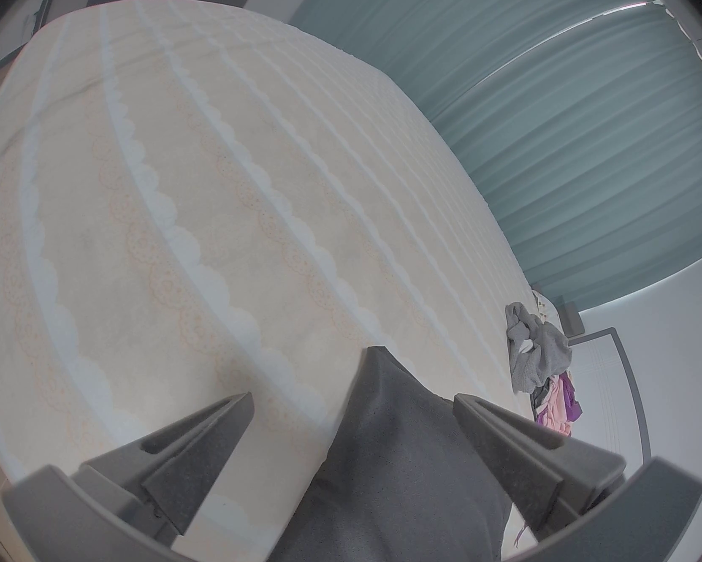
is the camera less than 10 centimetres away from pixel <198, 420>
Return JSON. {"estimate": true}
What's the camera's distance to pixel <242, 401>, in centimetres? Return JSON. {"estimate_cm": 8}
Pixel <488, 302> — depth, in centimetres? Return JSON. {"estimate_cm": 38}
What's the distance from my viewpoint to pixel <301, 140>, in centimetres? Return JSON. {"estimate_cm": 21}
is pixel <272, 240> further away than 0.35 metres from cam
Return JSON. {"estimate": false}
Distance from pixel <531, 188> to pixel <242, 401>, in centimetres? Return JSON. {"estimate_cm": 164}
